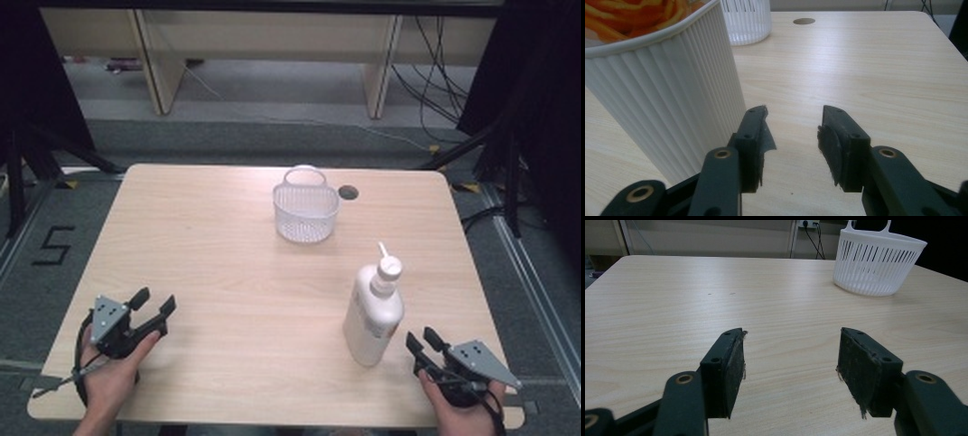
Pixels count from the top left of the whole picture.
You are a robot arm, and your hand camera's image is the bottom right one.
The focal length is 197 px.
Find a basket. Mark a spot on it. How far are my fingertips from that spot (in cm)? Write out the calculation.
Where the fingertips would meet: pixel (793, 340), depth: about 11.4 cm
Basket: pixel (879, 264), depth: about 31.7 cm
Ahead = object depth - fingertip depth = 31.7 - 11.4 = 20.3 cm
Right of the fingertips: about 15.7 cm
Down from the fingertips: about -11.1 cm
Total distance = sqrt(ahead^2 + right^2 + down^2) = sqrt(20.3^2 + 15.7^2 + (-11.1)^2) = 28.0 cm
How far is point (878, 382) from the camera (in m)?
0.07
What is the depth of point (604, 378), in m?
0.15
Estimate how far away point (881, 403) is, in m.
0.07
